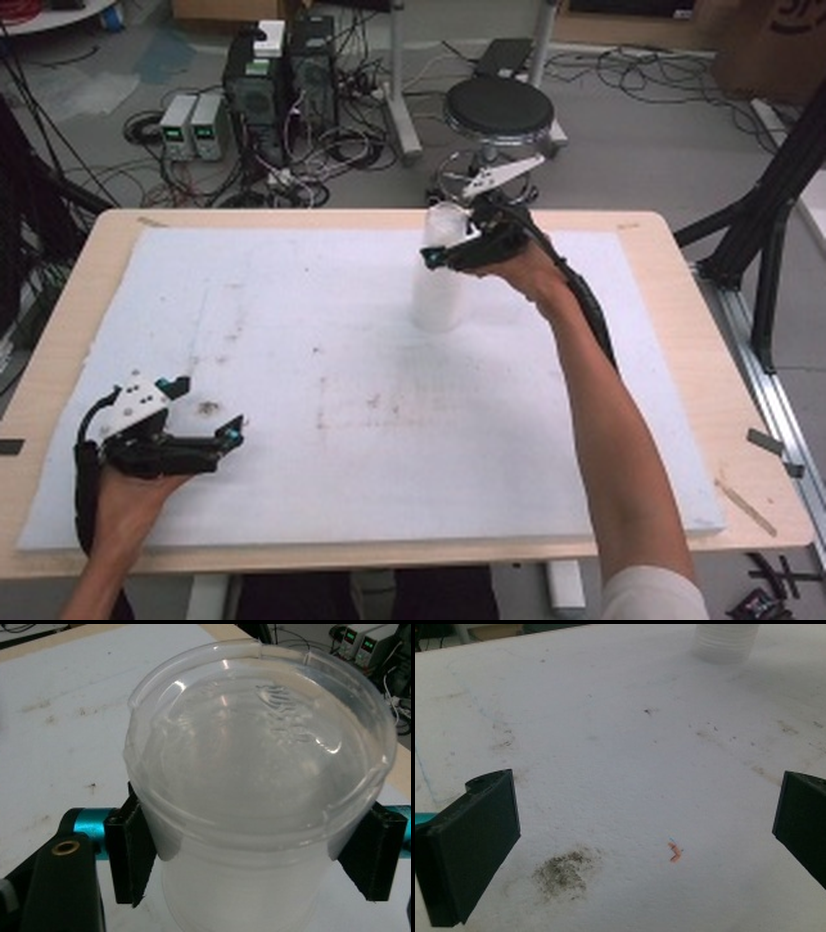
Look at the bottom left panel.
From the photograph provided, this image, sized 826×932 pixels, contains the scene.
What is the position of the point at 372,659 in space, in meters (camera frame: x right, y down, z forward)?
(0.845, -0.604, 1.389)

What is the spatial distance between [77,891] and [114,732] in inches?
11.27

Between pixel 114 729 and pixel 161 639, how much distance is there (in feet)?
0.658

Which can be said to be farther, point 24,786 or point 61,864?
point 24,786

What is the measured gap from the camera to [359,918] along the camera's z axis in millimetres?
193

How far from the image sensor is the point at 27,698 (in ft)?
1.210

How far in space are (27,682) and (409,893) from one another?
49.4 cm

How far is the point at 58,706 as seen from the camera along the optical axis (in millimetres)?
355

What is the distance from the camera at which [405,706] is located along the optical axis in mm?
1223

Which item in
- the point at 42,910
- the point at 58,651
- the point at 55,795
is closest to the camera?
the point at 42,910

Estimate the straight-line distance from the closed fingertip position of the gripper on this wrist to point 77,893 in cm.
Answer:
7.0

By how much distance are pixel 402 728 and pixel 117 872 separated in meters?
1.409

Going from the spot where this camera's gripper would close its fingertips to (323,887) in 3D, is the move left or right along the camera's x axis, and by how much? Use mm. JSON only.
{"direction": "right", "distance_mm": 77}

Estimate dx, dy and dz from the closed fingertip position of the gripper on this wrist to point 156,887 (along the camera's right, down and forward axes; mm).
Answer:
(-49, 76, 102)

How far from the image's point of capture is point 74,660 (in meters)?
0.418

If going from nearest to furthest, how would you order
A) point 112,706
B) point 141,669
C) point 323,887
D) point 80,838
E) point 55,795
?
point 80,838, point 323,887, point 55,795, point 112,706, point 141,669

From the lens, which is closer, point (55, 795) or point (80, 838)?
point (80, 838)

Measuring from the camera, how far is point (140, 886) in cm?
8.5

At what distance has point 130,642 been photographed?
0.437 m

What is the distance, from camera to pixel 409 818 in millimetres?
77

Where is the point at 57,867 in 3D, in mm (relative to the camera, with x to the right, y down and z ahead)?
(-32, 19, 60)

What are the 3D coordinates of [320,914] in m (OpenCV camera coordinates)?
(0.082, 0.098, 0.196)

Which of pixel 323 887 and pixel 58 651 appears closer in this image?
pixel 323 887

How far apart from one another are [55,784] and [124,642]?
0.272 meters

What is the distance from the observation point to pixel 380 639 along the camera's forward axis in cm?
133.1

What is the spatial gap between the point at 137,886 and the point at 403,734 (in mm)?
1384

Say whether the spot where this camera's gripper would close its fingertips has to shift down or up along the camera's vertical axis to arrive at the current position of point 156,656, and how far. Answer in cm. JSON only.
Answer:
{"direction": "up", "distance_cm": 18.6}
